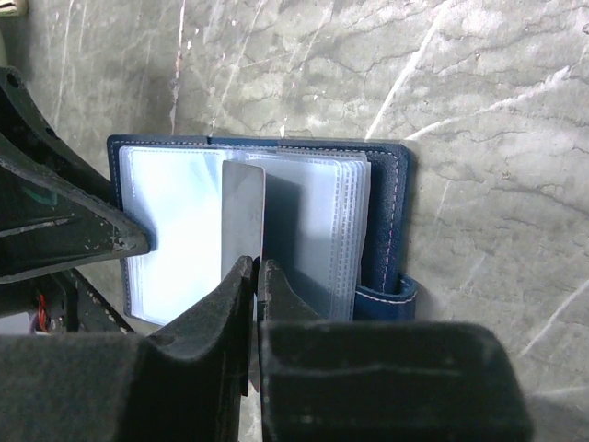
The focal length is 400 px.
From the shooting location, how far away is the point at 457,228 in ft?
0.41

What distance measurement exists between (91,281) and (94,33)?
0.644 feet

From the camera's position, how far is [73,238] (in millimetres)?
195

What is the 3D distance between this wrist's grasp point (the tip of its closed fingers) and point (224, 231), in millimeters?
36

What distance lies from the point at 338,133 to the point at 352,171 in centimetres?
2.4

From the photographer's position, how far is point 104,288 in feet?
1.03

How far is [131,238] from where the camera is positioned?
7.80 inches

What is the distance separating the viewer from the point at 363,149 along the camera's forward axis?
13.8 centimetres

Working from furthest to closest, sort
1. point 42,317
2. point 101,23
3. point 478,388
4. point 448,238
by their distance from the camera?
point 42,317
point 101,23
point 448,238
point 478,388

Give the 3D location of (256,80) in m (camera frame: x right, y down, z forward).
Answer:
(-0.017, -0.062, 0.174)

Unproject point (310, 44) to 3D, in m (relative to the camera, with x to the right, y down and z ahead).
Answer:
(0.006, -0.068, 0.153)

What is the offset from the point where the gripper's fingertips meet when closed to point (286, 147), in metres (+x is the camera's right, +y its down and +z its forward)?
(0.010, -0.046, 0.007)

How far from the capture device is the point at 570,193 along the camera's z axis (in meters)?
0.10

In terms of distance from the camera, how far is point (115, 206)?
21.2 cm

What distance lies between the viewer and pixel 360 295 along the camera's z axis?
13.9cm

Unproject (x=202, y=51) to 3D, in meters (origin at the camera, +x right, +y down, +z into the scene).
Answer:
(-0.046, -0.085, 0.196)

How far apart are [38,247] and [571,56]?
0.22 metres

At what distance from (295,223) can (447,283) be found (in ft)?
0.18

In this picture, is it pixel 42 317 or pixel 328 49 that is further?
pixel 42 317

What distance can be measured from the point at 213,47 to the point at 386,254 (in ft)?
0.43

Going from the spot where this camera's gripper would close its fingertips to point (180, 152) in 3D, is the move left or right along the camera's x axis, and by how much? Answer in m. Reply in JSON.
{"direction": "left", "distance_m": 0.041}

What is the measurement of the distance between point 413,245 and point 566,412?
6.0cm

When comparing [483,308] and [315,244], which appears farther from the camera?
[315,244]

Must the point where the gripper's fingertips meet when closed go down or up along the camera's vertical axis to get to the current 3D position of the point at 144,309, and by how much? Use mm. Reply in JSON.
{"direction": "down", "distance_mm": 31}

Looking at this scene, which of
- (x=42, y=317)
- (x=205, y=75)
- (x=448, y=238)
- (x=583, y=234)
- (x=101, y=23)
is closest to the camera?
(x=583, y=234)

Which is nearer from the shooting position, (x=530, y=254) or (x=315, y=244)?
(x=530, y=254)

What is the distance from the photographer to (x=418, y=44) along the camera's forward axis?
125 millimetres
